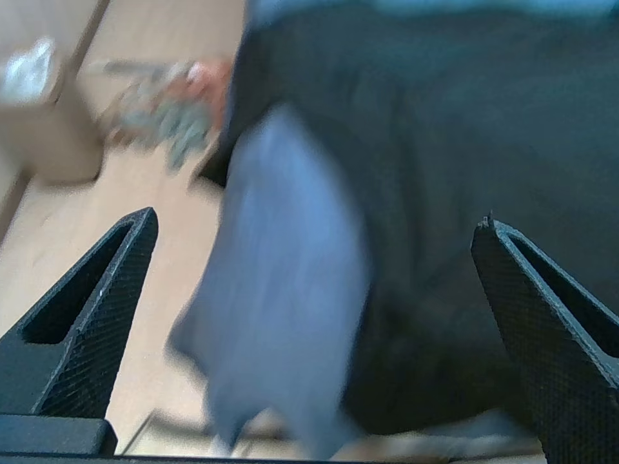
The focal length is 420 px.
Input: Quick one: depth of the garment located at column 514, row 161?
Output: 42.0 centimetres.
Input: Quick one: depth of the point at column 151, row 187?
Output: 113.3 centimetres.
Input: Quick one: depth of the point at column 610, row 421?
Output: 6.8 centimetres.
Input: Quick one: depth of the point at column 465, row 362?
Output: 33.6 centimetres.
